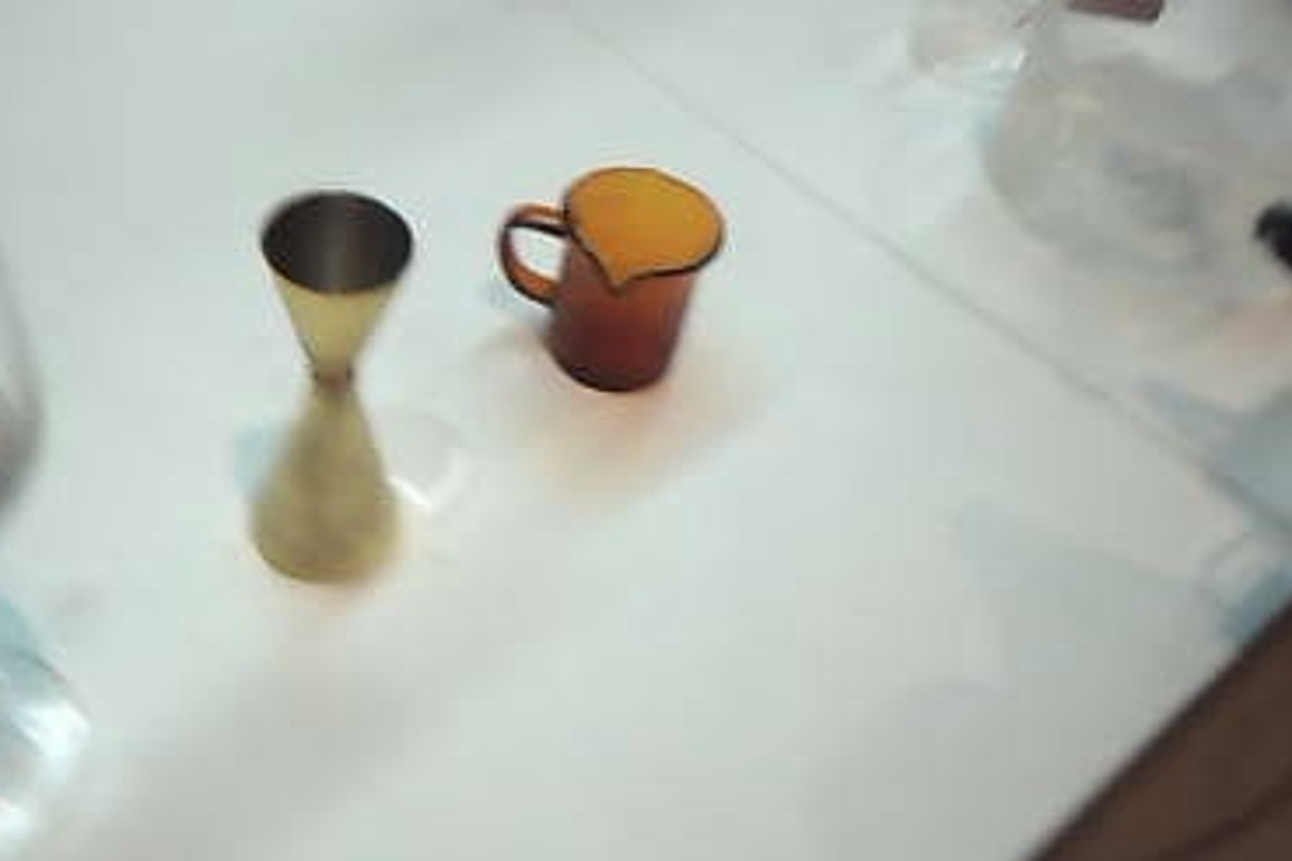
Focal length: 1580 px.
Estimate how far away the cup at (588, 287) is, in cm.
56.5
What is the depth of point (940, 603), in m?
0.541
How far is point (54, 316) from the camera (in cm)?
58.3
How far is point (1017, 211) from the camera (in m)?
0.684
